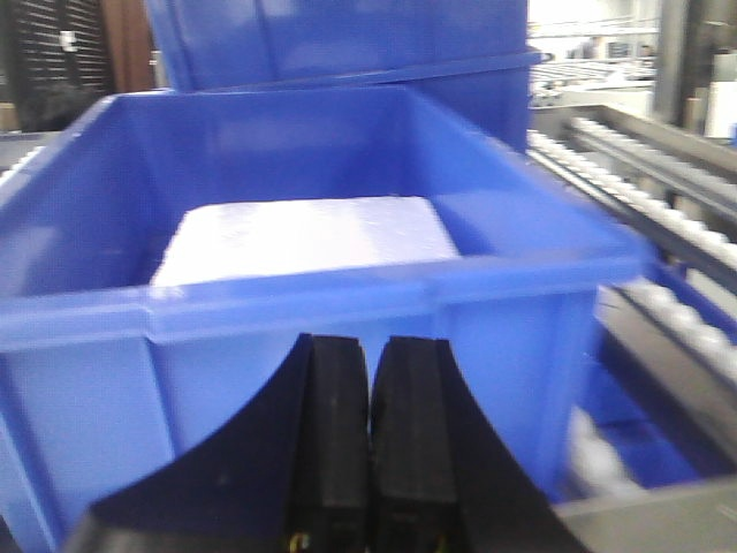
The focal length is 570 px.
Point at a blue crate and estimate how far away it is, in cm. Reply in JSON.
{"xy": [347, 300], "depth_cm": 23.4}
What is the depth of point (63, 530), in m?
0.298
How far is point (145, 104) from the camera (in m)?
0.636
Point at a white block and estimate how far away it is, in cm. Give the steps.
Location: (312, 236)
Edges: (167, 248), (441, 221)
Span in the image = √((441 − 167)² + (248 − 221)²) = 275 px
Actual span ≈ 24.5 cm
Depth = focal length × actual span / span in the image = 570 × 24.5 / 275 = 50.8 cm
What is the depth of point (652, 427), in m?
0.417
